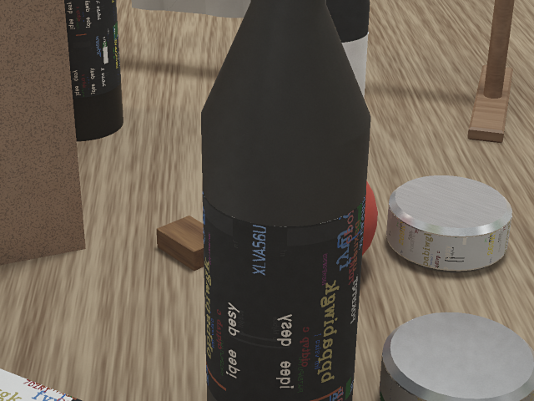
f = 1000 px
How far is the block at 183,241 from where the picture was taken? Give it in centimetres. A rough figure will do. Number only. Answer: 68
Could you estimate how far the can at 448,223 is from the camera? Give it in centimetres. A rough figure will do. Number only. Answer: 67
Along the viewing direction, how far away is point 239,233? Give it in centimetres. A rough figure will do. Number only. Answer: 44
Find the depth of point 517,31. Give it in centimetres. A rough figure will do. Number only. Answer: 113
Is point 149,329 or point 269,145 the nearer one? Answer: point 269,145
